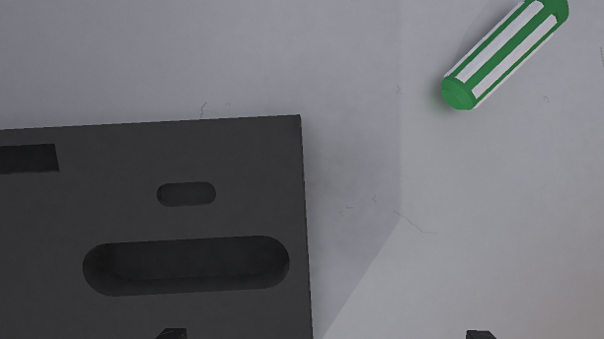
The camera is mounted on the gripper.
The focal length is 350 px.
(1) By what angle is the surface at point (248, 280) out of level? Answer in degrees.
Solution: approx. 90°
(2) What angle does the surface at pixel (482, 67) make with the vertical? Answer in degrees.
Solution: approx. 83°
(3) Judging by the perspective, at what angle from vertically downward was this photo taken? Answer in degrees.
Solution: approx. 5°
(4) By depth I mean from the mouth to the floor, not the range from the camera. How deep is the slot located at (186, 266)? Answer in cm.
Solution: approx. 1.7 cm
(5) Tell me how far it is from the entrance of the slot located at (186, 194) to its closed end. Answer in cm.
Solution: approx. 0.4 cm
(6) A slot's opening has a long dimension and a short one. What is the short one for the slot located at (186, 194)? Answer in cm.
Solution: approx. 0.9 cm
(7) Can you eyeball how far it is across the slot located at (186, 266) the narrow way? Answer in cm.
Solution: approx. 2.3 cm
